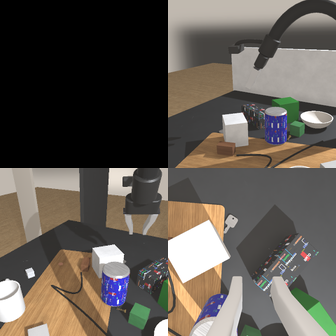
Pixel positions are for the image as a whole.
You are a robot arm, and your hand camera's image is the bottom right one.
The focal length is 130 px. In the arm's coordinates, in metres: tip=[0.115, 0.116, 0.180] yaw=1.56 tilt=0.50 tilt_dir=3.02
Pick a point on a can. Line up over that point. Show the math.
Can: pixel (208, 316)
Spot straight below the gripper: (242, 264)
Error right in the picture ≈ -0.059 m
Error up in the picture ≈ -0.069 m
Picture right, in the arm's axes = (cos(yaw), sin(yaw)) = (cos(1.56), sin(1.56)) = (0.011, 1.000)
Picture up, in the arm's axes = (-sin(yaw), cos(yaw)) = (-1.000, 0.011)
Move = error right * picture right + error up * picture up = -0.059 * (0.011, 1.000) + (-0.069) * (-1.000, 0.011) = (0.068, -0.060) m
Goal = tip + move = (0.115, 0.116) + (0.068, -0.060) = (0.183, 0.056) m
Distance to move = sqrt(0.068^2 + (-0.060)^2) = 0.091 m
Already lined up (within 0.02 m)? 0.091 >= 0.02, so no
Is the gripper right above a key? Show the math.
Key: pixel (230, 222)
Spot straight below the gripper: (242, 264)
Error right in the picture ≈ -0.030 m
Error up in the picture ≈ 0.097 m
Picture right, in the arm's axes = (cos(yaw), sin(yaw)) = (cos(1.56), sin(1.56)) = (0.011, 1.000)
Picture up, in the arm's axes = (-sin(yaw), cos(yaw)) = (-1.000, 0.011)
Move = error right * picture right + error up * picture up = -0.030 * (0.011, 1.000) + 0.097 * (-1.000, 0.011) = (-0.097, -0.029) m
Goal = tip + move = (0.115, 0.116) + (-0.097, -0.029) = (0.018, 0.087) m
Distance to move = sqrt((-0.097)^2 + (-0.029)^2) = 0.101 m
Lined up (within 0.02 m)? 0.101 >= 0.02, so no
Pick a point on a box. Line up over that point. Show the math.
Box: pixel (285, 262)
Spot straight below the gripper: (242, 264)
Error right in the picture ≈ 0.078 m
Error up in the picture ≈ 0.010 m
Picture right, in the arm's axes = (cos(yaw), sin(yaw)) = (cos(1.56), sin(1.56)) = (0.011, 1.000)
Picture up, in the arm's axes = (-sin(yaw), cos(yaw)) = (-1.000, 0.011)
Move = error right * picture right + error up * picture up = 0.078 * (0.011, 1.000) + 0.010 * (-1.000, 0.011) = (-0.009, 0.078) m
Goal = tip + move = (0.115, 0.116) + (-0.009, 0.078) = (0.106, 0.194) m
Distance to move = sqrt((-0.009)^2 + 0.078^2) = 0.079 m
Already lined up (within 0.02 m)? 0.079 >= 0.02, so no
